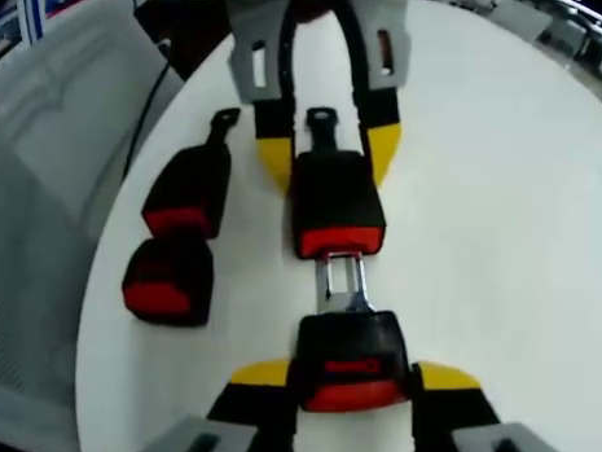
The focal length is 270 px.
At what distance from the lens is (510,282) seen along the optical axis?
13.9 cm

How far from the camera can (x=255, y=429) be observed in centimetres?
5.7

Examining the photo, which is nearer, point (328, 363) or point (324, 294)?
point (328, 363)

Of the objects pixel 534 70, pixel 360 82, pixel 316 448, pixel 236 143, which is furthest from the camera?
pixel 534 70

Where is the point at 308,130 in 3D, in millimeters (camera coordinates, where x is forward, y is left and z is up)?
(228, -5, 83)

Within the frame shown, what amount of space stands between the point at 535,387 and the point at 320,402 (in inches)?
5.24

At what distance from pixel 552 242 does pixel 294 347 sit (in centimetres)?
21.3

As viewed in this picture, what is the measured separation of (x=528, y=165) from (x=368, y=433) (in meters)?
0.281

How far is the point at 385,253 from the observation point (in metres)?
0.159

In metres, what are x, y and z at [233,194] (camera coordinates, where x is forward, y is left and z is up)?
(0.193, 0.049, 0.022)

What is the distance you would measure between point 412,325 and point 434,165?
0.135 m

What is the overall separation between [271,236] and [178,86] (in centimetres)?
30.3

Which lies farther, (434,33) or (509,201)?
(434,33)

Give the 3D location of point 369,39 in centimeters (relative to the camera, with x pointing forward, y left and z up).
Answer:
(11.7, -3.1, 9.9)

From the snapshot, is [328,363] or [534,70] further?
[534,70]

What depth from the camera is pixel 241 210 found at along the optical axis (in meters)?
0.184

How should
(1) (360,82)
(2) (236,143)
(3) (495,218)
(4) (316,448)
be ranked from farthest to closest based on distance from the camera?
1. (2) (236,143)
2. (3) (495,218)
3. (1) (360,82)
4. (4) (316,448)

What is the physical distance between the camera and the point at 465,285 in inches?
5.59

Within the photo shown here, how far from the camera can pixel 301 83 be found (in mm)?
288

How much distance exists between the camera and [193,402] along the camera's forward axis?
116 mm

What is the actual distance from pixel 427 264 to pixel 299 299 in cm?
8.0

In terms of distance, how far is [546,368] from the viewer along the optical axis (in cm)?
10.1

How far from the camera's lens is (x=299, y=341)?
0.120m
